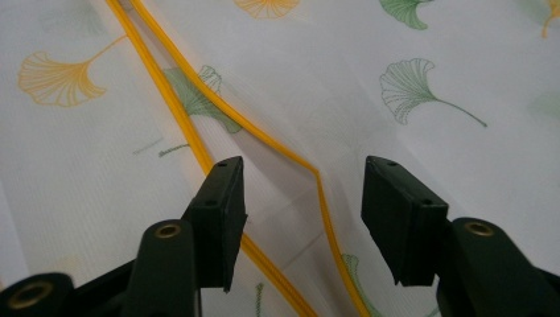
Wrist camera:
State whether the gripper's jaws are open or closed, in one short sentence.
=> The gripper's jaws are open.
distance camera point [447, 271]
Give it in cm. Reply in plain English.
=> Maybe 6.7 centimetres.
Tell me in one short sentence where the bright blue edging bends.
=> The edging is yellow-orange rather than blue, and it bends between the gripper's two jaws.
depth of point [45, 97]
Give it in cm. Reply in plain English.
=> I'd say 14.8 centimetres.
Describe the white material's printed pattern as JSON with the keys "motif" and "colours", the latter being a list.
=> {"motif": "fan-shaped leaves", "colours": ["yellow-orange", "green"]}
the depth at point [15, 262] (cm)? Reply in plain English.
=> It's about 11.4 centimetres away.
The point near [291, 155] is how far from the camera (cm)? Reply in plain English.
=> Looks like 14.0 centimetres.
